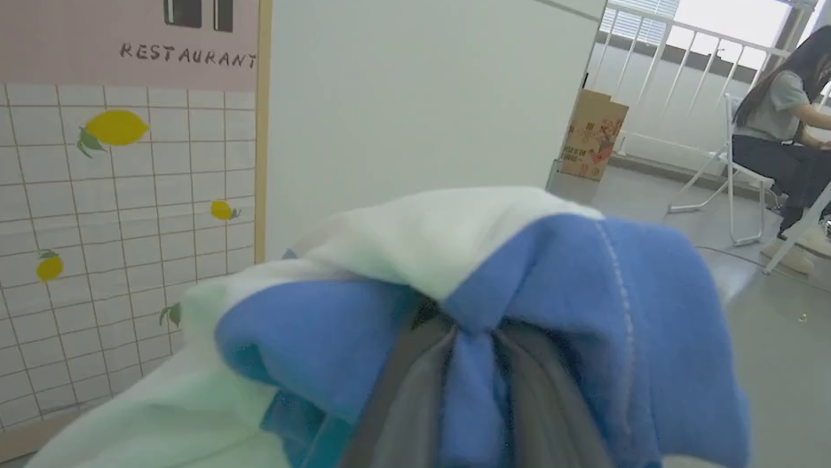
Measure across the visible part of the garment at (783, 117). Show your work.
Real span: about 26.6 cm
Endpoints: (761, 100), (797, 129)
Span in the image = sqrt((797 - 761)^2 + (129 - 100)^2) = 46 px
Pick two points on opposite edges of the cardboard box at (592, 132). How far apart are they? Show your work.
Real span: about 54.9 cm
Endpoints: (578, 176), (605, 95)
Span in the image = sqrt((605 - 578)^2 + (176 - 95)^2) = 85 px
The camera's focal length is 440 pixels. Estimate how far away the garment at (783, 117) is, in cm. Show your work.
Depth = focal length * real span / span in the image = 440 * 26.6 / 46 = 254.4 cm
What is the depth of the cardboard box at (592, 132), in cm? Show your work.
Depth = focal length * real span / span in the image = 440 * 54.9 / 85 = 284.2 cm
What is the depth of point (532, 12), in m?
1.251
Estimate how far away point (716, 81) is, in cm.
334.6
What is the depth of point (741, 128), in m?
2.688
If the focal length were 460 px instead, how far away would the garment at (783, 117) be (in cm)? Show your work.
Depth = focal length * real span / span in the image = 460 * 26.6 / 46 = 266.0 cm
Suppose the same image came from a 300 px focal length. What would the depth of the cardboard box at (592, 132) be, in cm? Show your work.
Depth = focal length * real span / span in the image = 300 * 54.9 / 85 = 193.8 cm
